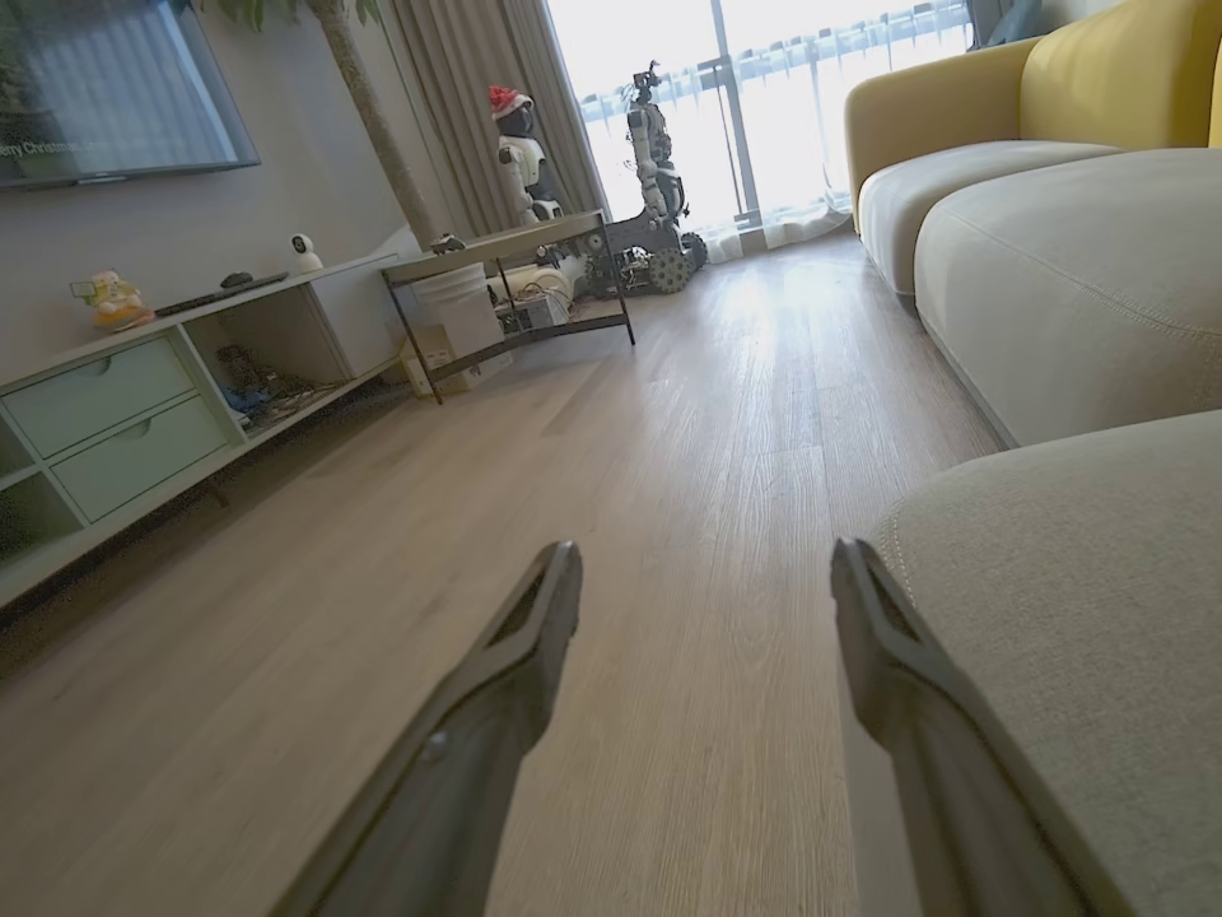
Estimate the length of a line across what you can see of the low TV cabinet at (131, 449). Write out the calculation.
Physical size ≈ 36.7 cm
Opposite edges: (69, 351), (165, 503)
Apparent size = sqrt((165 - 69)^2 + (503 - 351)^2) = 180 px
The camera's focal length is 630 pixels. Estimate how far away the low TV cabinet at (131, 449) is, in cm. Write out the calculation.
Distance from the camera = focal length * physical size / apparent size = 630 * 36.7 / 180 = 128.4 cm
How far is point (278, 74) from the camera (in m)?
2.334
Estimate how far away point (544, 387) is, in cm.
201.1
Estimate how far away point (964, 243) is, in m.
1.024
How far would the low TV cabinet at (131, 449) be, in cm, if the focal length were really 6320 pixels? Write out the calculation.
Distance from the camera = focal length * physical size / apparent size = 6320 * 36.7 / 180 = 1288.6 cm
